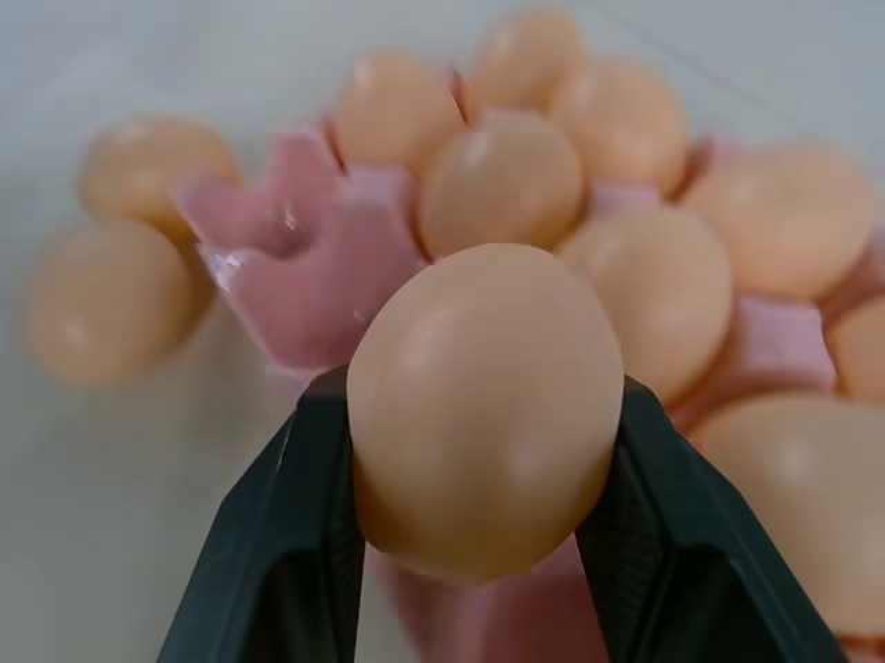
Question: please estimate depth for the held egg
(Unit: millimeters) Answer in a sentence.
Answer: The held egg sits about 63 millimeters away.

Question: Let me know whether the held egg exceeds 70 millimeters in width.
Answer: No.

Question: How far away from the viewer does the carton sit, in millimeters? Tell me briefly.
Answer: Close to 130 millimeters.

